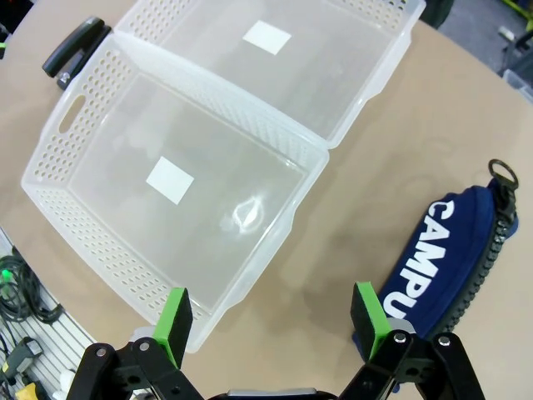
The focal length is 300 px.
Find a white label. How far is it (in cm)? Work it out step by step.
Position in the image: (171, 181)
Endpoints: (161, 192), (178, 167)
Size in pixels = √((178 − 161)² + (192 − 167)²) = 30 px
Real size ≈ 3.4 cm
Distance = focal length × real size / size in pixels = 300 × 3.4 / 30 = 34.0 cm
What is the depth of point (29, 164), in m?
0.277
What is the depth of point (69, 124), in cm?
31.2
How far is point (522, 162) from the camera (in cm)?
28.2
